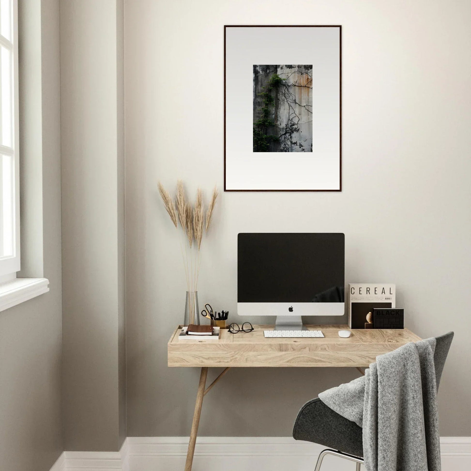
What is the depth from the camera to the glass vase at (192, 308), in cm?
216.4
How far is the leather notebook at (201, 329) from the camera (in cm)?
202.1
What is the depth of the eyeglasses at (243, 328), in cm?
218.0
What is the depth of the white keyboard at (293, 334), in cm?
202.7
